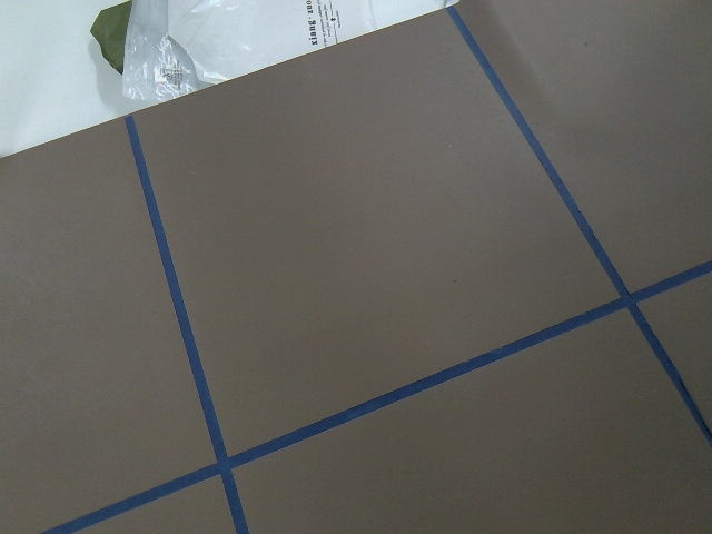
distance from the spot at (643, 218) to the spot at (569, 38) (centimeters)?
around 23.6 cm
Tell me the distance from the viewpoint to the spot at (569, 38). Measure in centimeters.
around 59.9 cm
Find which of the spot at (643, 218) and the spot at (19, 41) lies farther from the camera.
the spot at (19, 41)
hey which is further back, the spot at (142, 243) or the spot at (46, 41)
the spot at (46, 41)
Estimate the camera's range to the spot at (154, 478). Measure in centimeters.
around 45.2 cm
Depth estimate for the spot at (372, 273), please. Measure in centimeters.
around 50.9 cm
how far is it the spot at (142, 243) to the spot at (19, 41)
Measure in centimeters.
around 45.5 cm
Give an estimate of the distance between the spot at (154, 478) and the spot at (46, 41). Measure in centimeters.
around 64.6 cm
